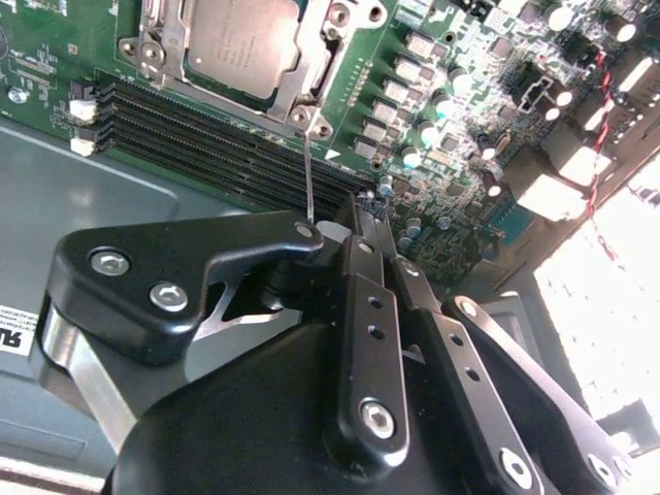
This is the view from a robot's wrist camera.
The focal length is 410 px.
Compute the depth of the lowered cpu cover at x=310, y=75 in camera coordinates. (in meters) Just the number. 0.176
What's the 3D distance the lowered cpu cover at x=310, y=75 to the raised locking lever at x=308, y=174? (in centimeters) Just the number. 5.1
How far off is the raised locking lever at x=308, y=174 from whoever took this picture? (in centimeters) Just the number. 21.0
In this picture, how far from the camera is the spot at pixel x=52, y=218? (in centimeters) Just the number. 18.3
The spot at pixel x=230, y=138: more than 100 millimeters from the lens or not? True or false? True
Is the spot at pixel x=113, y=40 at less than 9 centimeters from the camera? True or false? False
